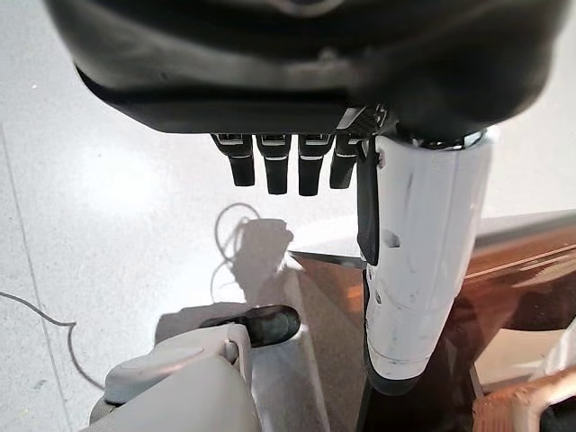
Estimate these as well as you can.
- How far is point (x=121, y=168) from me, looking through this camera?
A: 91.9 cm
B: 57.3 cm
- B: 57.3 cm
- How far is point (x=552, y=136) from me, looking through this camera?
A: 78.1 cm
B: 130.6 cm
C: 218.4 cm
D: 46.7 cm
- A: 78.1 cm
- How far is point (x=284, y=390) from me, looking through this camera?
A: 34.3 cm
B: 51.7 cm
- B: 51.7 cm
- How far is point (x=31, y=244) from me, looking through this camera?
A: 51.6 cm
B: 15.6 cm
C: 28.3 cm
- A: 51.6 cm
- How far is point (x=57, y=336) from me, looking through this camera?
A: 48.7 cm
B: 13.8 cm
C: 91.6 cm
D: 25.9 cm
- A: 48.7 cm
